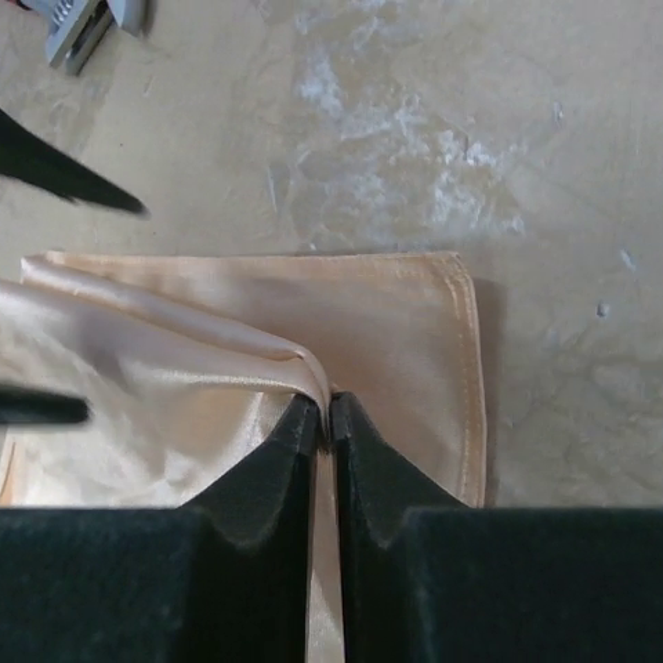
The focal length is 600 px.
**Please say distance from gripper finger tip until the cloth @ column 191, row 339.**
The gap is 9.4 cm.

